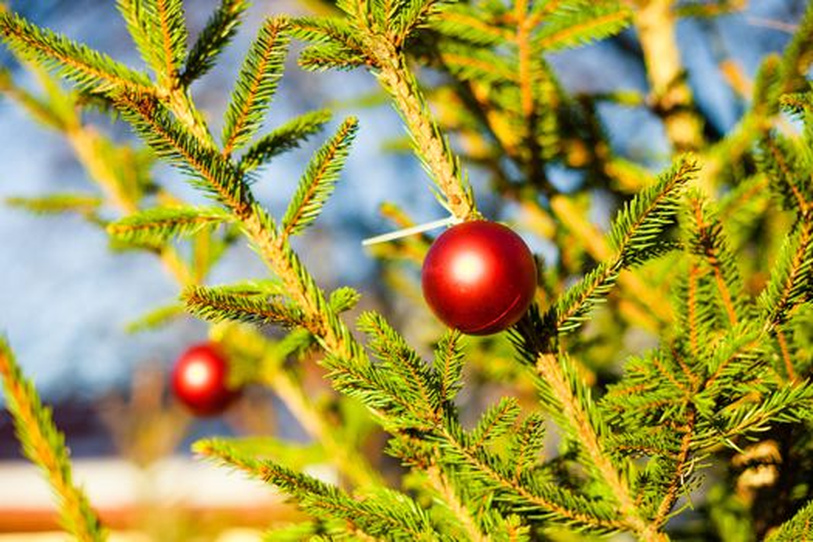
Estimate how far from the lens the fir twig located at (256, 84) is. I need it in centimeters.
Roughly 47.1 cm from the viewpoint.
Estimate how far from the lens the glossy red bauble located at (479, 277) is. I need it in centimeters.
Roughly 44.9 cm from the viewpoint.
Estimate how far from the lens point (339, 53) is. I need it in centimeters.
Roughly 46.2 cm from the viewpoint.
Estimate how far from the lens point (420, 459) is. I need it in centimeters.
Roughly 47.7 cm from the viewpoint.
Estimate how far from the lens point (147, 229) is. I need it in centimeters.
Roughly 49.7 cm from the viewpoint.
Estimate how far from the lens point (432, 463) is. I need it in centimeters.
Roughly 47.9 cm from the viewpoint.
